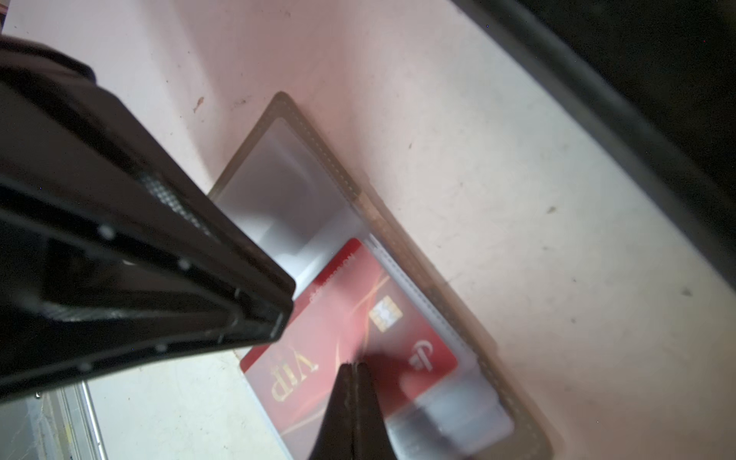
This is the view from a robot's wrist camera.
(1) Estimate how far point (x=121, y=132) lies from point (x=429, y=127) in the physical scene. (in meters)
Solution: Approx. 0.092 meters.
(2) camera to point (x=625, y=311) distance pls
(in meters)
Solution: Approx. 0.072 meters.
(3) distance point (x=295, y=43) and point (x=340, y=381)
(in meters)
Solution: Approx. 0.132 meters.
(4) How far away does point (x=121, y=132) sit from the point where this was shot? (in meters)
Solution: Approx. 0.068 meters.
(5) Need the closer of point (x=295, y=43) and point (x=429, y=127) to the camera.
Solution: Point (x=429, y=127).
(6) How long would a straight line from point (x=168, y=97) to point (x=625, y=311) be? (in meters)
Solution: Approx. 0.234 meters.
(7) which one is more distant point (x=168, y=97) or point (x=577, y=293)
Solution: Point (x=168, y=97).
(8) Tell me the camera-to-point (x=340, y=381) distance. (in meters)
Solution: Approx. 0.082 meters.
